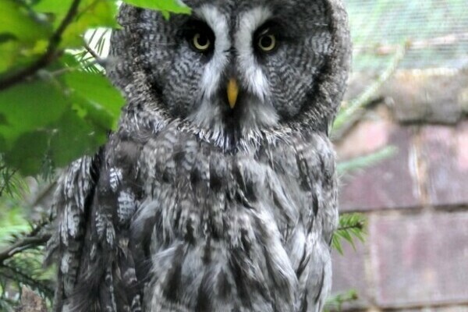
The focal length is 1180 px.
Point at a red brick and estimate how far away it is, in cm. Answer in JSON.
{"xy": [382, 174], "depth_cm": 187.8}
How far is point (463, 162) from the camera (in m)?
1.88
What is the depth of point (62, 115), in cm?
50.6
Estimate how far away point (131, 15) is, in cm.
100.5
